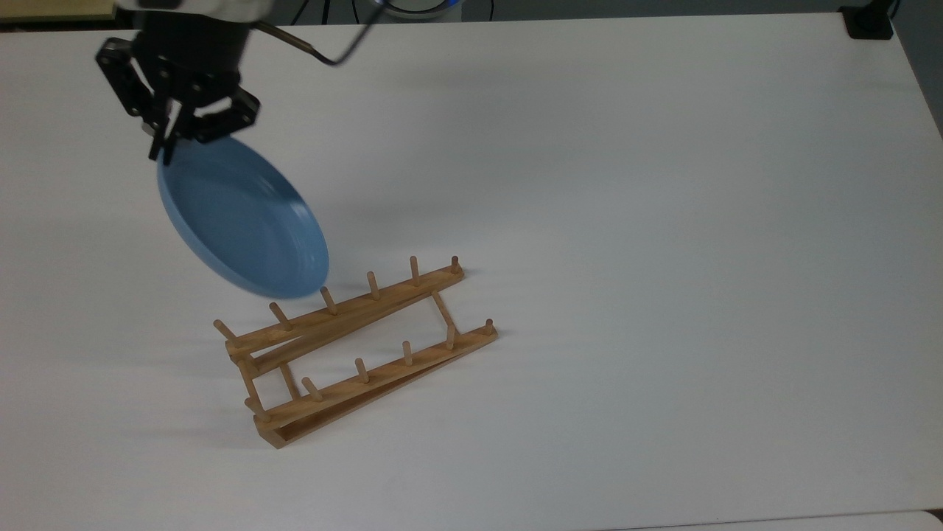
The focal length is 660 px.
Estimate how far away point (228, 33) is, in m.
0.48
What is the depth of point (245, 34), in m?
0.50
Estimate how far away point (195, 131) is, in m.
0.57
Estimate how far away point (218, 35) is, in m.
0.48
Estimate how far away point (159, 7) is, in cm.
42.9
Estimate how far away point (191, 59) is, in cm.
48.8
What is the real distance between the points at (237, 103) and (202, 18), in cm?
9.2
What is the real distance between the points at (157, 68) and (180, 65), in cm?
3.8
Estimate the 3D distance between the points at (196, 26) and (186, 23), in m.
0.007
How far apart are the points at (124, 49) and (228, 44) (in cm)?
9.5
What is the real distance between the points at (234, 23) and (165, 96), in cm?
9.6
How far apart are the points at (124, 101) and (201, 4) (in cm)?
15.0
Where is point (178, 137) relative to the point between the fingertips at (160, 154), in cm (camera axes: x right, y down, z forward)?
2.9, -1.0, -2.9
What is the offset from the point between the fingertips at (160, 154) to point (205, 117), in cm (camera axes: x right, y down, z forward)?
4.9, -2.9, -2.0
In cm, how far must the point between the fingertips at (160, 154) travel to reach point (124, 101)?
6.7
